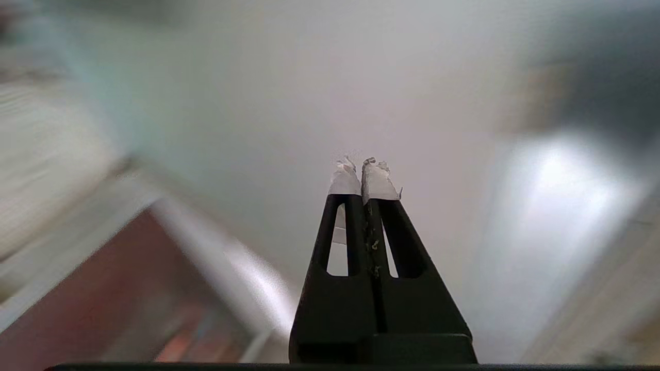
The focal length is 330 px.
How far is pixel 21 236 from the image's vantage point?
0.481 metres

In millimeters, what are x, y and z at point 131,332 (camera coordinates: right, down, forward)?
(-399, 291, 657)

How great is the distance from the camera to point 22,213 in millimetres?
480

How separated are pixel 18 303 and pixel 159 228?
0.222 metres

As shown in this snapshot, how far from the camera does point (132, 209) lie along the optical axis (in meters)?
0.584

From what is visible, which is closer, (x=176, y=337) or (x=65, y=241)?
(x=65, y=241)

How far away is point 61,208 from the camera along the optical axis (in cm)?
51.9

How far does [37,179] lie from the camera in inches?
19.17

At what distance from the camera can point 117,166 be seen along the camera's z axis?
56.5 cm

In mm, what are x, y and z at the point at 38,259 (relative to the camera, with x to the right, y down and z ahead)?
(-427, 108, 481)

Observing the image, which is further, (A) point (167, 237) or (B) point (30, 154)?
(A) point (167, 237)

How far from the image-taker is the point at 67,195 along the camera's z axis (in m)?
0.522

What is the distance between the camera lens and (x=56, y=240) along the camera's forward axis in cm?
49.7

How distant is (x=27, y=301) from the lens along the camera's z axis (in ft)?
1.589

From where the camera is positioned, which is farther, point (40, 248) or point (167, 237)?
point (167, 237)

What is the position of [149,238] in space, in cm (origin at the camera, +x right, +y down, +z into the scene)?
(-34.8, 10.0, 63.2)

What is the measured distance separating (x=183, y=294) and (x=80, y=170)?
1.170 feet

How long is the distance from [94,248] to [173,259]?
0.171 m

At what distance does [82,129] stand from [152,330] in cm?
43.8

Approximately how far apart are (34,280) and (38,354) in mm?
135

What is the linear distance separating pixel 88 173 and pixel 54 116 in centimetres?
10.1
